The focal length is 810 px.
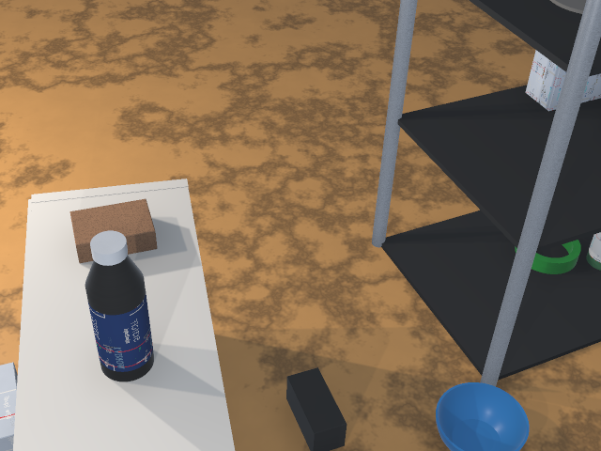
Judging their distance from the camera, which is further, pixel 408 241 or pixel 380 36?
pixel 380 36

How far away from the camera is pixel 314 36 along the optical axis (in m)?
1.90

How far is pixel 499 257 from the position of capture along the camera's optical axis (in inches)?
51.94

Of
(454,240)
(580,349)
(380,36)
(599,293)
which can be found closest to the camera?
(580,349)

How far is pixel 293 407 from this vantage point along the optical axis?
107.2 centimetres

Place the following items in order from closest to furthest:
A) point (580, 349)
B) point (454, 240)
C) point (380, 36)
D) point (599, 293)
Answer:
point (580, 349), point (599, 293), point (454, 240), point (380, 36)

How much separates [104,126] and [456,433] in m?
0.92

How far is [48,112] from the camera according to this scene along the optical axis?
1617 mm

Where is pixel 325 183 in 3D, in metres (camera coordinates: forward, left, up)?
(1.468, -0.045, 0.076)

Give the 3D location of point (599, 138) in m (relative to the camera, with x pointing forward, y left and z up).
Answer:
(1.158, -0.428, 0.124)

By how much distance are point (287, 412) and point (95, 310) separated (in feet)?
1.46

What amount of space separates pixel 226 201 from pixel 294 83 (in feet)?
1.40

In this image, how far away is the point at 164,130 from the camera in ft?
5.19

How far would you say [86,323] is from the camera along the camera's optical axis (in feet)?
2.69

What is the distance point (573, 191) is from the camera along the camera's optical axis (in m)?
1.06

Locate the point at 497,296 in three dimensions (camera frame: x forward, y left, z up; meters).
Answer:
(1.252, -0.304, -0.110)

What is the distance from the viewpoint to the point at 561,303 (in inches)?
49.03

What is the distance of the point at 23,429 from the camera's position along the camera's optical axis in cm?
72.1

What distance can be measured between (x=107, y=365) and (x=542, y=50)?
0.55m

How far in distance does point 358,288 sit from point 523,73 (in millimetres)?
798

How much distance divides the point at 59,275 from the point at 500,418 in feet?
1.95

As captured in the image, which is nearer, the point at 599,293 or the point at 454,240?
the point at 599,293
